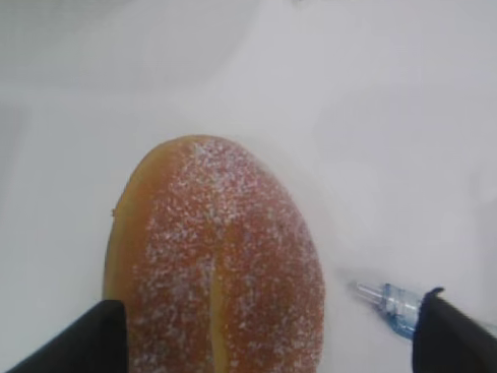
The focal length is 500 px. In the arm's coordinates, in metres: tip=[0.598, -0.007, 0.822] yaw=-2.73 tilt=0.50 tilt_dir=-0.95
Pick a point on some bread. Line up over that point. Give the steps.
Bread: at (220, 301)
Where the gripper would land: (273, 326)
Gap right in the image ~ -0.013 m
Gap up in the image ~ 0.007 m
Image right, in the arm's axes = (cos(yaw), sin(yaw)) = (cos(-2.73), sin(-2.73)) = (-0.916, -0.400)
Image up, in the arm's axes = (-sin(yaw), cos(yaw)) = (0.400, -0.916)
Move = gap right * image right + gap up * image up = -0.013 * (-0.916, -0.400) + 0.007 * (0.400, -0.916) = (0.015, -0.001) m
New position = tip + move = (0.598, -0.007) + (0.015, -0.001) = (0.613, -0.008) m
Distance to move = sqrt(0.015**2 + (-0.001)**2) = 0.015 m
Lined up to begin with (within 0.02 m)? 0.015 < 0.02, so yes
